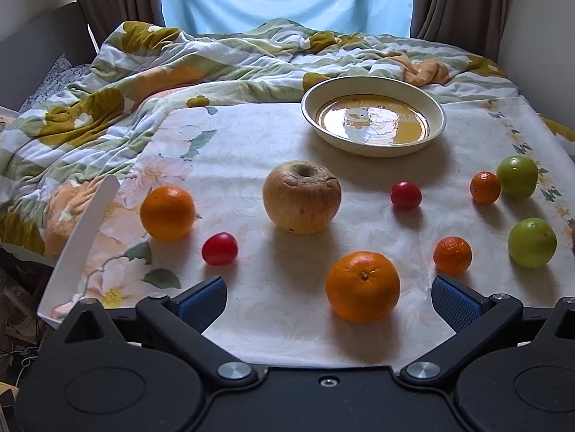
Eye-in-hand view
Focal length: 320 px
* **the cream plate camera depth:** 17.5 in.
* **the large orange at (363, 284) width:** 2.2 in.
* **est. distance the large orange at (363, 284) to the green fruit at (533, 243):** 6.6 in.
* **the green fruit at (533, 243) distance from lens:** 9.9 in.
